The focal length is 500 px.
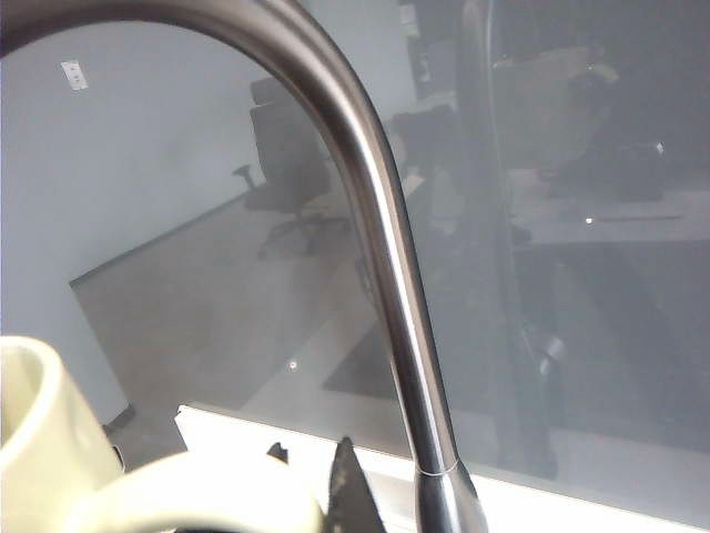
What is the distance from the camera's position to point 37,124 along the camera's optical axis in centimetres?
43.3

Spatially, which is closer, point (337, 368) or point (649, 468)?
point (649, 468)

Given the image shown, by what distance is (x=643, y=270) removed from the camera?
249 mm

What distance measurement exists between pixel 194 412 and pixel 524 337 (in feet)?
1.174

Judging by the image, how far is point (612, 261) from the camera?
0.254 metres

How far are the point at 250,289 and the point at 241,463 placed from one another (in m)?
0.317

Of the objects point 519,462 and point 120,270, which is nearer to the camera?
point 519,462

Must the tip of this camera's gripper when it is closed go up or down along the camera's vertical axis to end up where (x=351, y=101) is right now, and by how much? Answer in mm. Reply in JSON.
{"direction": "up", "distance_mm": 100}

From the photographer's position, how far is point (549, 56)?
22.5 cm

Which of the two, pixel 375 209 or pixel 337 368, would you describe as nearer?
pixel 375 209

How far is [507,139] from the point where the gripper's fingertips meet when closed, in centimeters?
20.1

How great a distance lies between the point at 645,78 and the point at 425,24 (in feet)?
0.330

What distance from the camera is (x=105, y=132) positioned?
39.3 centimetres

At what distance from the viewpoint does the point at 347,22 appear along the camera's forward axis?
261 mm

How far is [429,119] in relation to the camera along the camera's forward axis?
264 mm

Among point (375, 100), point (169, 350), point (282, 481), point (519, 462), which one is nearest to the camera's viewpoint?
point (282, 481)

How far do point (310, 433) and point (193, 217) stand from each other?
8.16 inches

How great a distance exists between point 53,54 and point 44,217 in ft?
0.565

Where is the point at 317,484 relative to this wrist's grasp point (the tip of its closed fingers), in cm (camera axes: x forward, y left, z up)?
(30.9, 2.6, -13.8)

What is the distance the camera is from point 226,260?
391 mm

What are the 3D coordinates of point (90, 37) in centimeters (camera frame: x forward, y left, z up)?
(35.6, 19.1, 16.0)

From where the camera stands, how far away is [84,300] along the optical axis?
51.9 centimetres

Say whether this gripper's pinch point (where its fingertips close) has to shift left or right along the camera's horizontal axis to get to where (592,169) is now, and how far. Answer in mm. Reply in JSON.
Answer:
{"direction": "right", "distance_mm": 118}

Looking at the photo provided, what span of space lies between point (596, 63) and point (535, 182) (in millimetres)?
59

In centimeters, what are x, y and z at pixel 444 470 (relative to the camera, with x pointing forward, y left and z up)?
(27.0, -4.4, -11.0)

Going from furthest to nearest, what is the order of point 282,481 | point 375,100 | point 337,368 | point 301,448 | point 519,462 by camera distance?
point 301,448 → point 337,368 → point 519,462 → point 375,100 → point 282,481

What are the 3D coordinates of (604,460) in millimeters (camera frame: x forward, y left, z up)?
(309, -148, -119)
